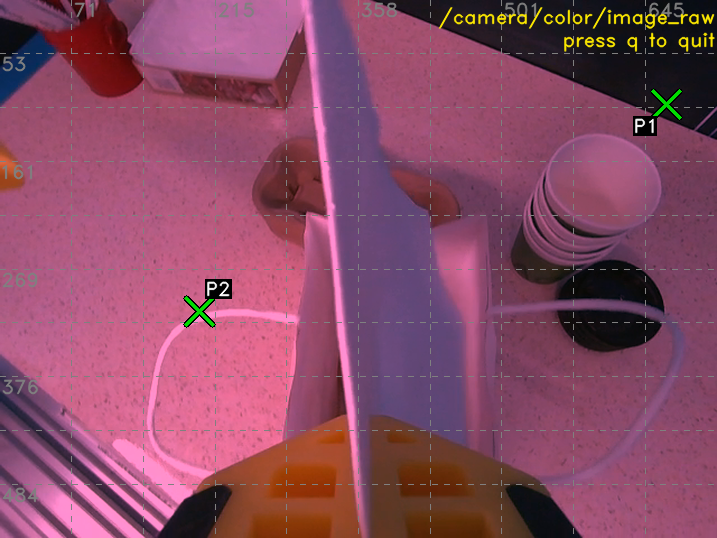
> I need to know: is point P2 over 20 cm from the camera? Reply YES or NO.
YES
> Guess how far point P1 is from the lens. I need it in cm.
The distance from the camera to point P1 comes out to 55.2 cm.
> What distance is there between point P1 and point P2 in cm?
Between point P1 and point P2, the distance is 63.7 cm.
